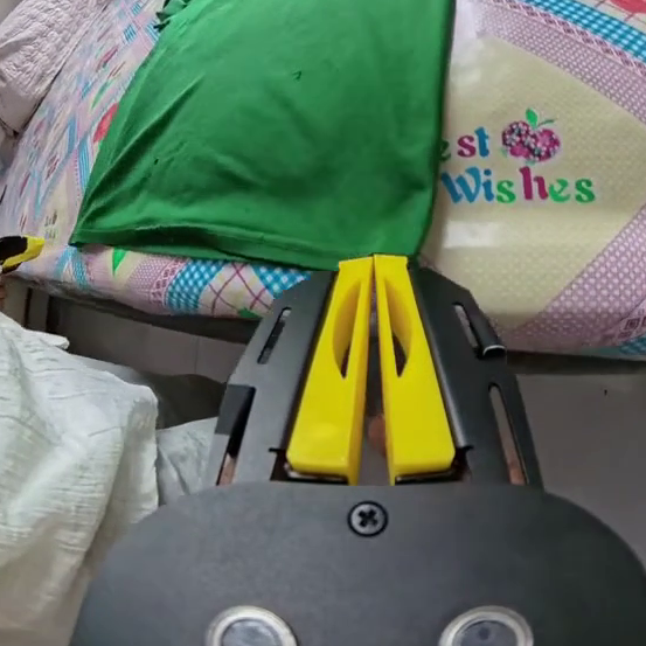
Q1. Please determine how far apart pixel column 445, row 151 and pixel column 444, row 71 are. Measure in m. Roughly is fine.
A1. That's roughly 0.08 m.

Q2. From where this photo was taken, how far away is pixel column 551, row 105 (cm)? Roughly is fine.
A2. It's roughly 18 cm from the lens.

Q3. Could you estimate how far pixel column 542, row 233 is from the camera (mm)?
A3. Approximately 194 mm.

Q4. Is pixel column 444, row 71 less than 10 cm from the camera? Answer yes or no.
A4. no

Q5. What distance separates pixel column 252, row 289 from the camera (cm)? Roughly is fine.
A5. The camera is 30 cm from pixel column 252, row 289.

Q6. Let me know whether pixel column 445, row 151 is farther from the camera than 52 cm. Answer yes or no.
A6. no

